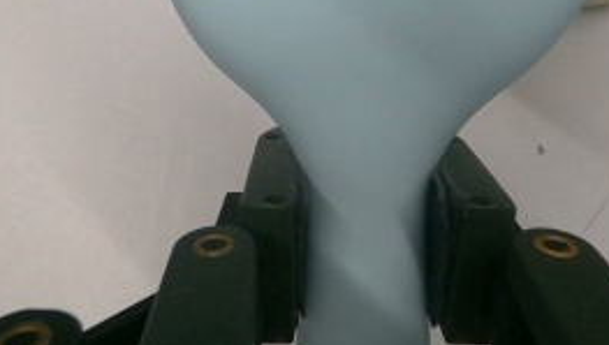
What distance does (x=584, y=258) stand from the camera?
68 millimetres

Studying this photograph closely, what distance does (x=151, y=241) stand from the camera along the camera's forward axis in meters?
0.191

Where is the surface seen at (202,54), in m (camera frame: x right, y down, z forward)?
(-0.044, -0.051, 0.218)

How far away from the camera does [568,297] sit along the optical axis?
60 millimetres

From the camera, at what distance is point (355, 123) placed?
3.06 inches

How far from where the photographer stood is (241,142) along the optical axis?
201 mm

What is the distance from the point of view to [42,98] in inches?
8.69

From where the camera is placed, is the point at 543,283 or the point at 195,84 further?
the point at 195,84

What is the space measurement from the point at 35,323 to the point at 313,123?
0.149 feet

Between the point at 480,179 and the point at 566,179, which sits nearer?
the point at 480,179

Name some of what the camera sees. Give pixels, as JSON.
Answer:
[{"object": "brush", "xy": [383, 28]}]

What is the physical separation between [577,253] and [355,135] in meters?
0.036

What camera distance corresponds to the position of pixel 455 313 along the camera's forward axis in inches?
3.13

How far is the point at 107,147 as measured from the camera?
0.208 metres

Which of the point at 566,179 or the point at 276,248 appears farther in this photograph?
the point at 566,179

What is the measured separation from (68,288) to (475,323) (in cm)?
15.9

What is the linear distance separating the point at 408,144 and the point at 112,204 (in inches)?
5.89

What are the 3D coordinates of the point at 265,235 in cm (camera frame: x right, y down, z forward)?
(-0.6, 0.9, 7.7)
